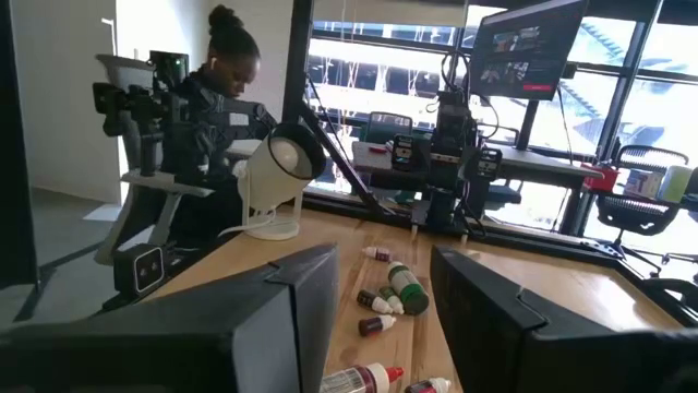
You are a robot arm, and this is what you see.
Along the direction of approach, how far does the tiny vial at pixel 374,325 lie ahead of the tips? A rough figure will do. ~9 inches.
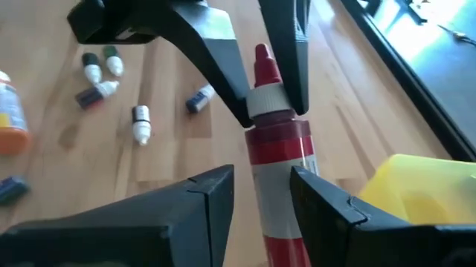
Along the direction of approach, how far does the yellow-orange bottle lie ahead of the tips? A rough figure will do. ~4 inches.
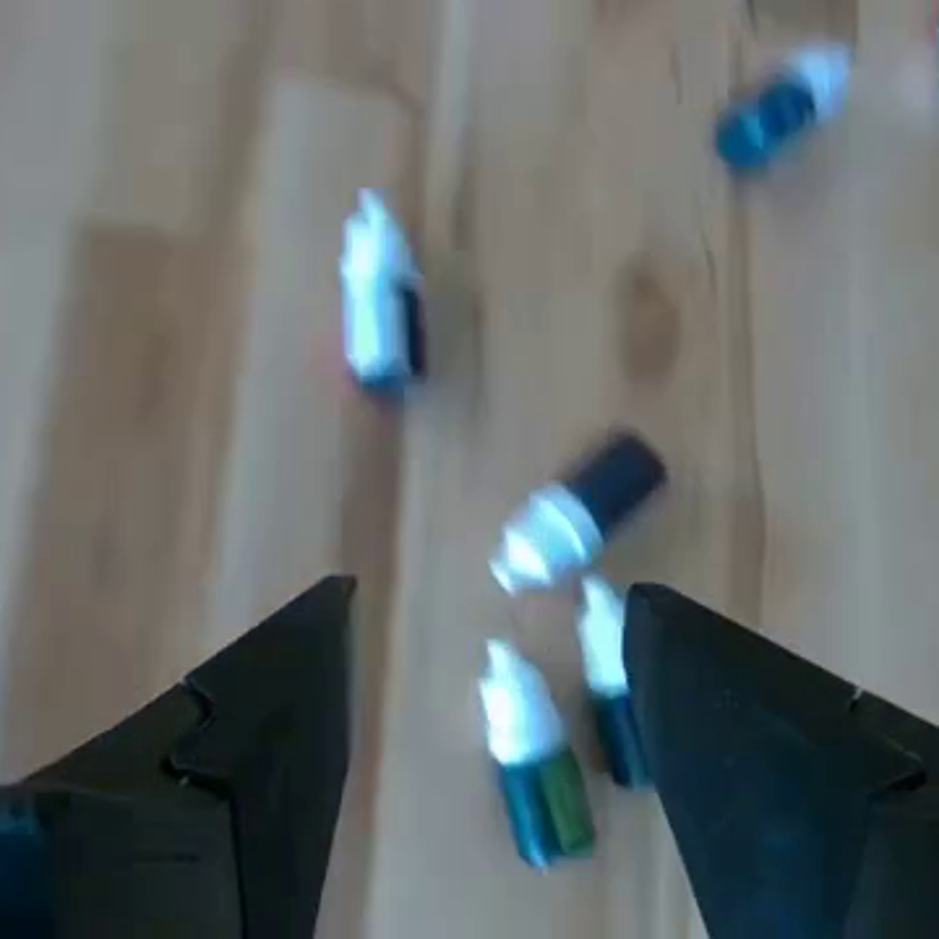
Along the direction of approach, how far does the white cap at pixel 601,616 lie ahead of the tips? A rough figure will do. ~4 inches.
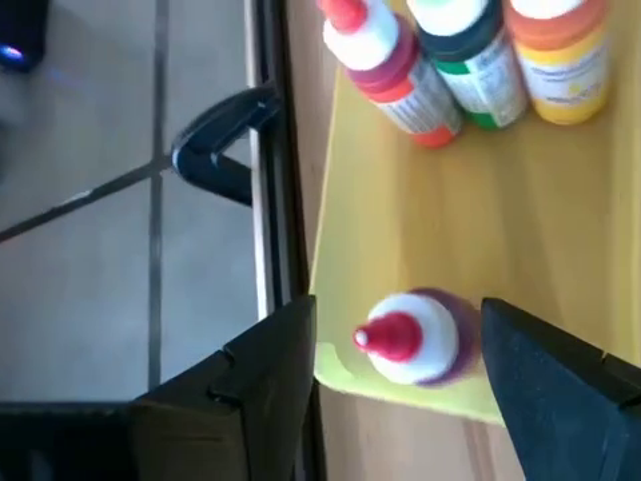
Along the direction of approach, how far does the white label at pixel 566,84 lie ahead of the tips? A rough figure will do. ~4 inches.
